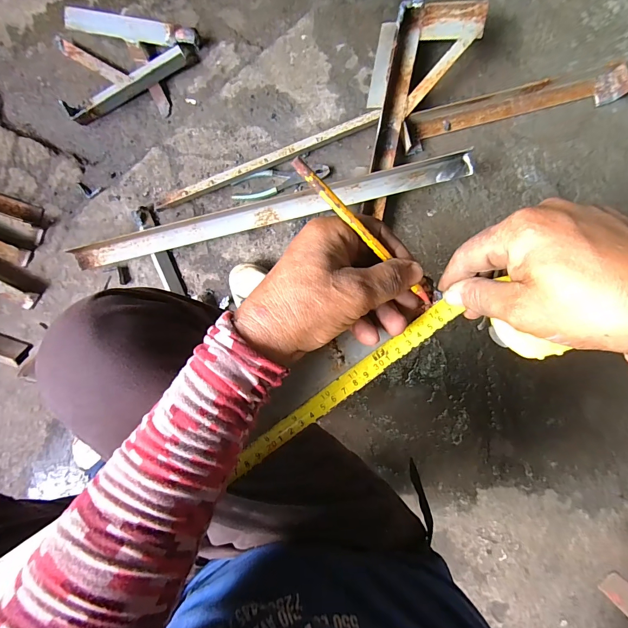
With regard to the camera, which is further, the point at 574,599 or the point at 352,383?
the point at 574,599

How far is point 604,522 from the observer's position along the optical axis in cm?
75.2

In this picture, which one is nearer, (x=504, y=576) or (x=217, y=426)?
(x=217, y=426)

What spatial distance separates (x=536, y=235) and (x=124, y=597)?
27.6 cm

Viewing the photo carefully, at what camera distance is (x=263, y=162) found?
69.5 cm

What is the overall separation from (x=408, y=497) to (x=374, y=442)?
0.14 meters

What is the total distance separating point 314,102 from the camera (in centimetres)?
71.2

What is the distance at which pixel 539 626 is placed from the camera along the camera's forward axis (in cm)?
76.2

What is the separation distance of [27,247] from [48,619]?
0.76 m

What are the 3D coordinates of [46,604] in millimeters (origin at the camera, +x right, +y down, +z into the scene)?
(-118, 129, 147)

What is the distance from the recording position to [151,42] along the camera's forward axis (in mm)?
674

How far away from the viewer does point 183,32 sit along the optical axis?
674 millimetres

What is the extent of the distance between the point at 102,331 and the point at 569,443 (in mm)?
900

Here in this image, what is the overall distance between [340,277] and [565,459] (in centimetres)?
82.5

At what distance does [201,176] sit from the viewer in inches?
27.71

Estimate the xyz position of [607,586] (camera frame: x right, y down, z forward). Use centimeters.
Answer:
(54.2, 50.3, 63.9)

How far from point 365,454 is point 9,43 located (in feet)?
3.75

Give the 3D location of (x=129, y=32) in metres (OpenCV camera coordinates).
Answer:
(-0.364, -0.553, 0.667)

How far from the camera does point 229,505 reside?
284 mm

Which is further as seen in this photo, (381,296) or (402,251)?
(402,251)

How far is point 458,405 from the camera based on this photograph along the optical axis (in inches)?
29.09

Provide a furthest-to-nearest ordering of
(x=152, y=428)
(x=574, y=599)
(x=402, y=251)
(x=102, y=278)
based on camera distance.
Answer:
(x=574, y=599), (x=102, y=278), (x=402, y=251), (x=152, y=428)

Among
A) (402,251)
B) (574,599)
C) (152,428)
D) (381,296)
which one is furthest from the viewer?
(574,599)
